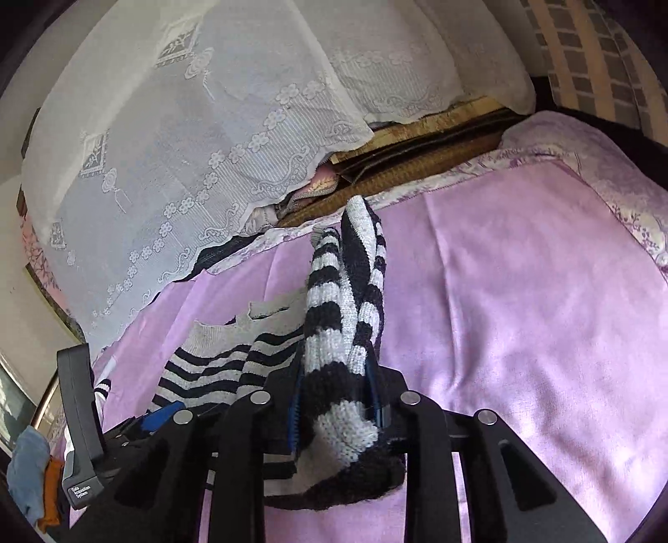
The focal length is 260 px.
Please verify whether the lens is less than 900 millimeters from pixel (x=168, y=156).
a: No
b: Yes
b
Which is the more faraway one, pixel (x=198, y=249) or pixel (x=382, y=194)?
a: pixel (x=382, y=194)
b: pixel (x=198, y=249)
b
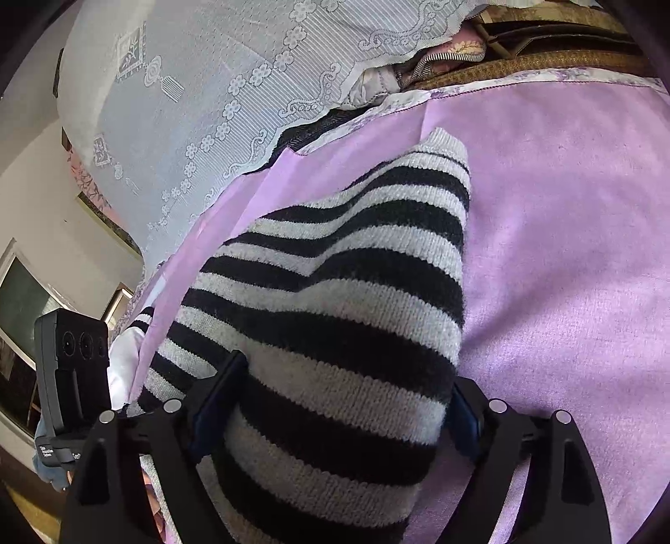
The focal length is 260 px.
Please verify whether the lens is less than 200 millimeters from pixel (x=464, y=350).
a: No
b: Yes
b
Which is the more faraway one, pixel (x=303, y=227) or pixel (x=422, y=348)?
a: pixel (x=422, y=348)
b: pixel (x=303, y=227)
b
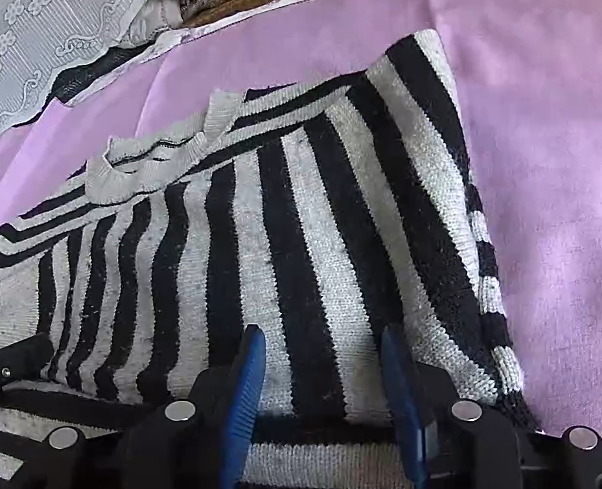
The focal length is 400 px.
Please verify whether the lens is less than 300 millimeters from pixel (x=350, y=181).
a: No
b: Yes
b
Which is the more faraway one, pixel (x=376, y=24) or pixel (x=529, y=388)?
a: pixel (x=376, y=24)
b: pixel (x=529, y=388)
a
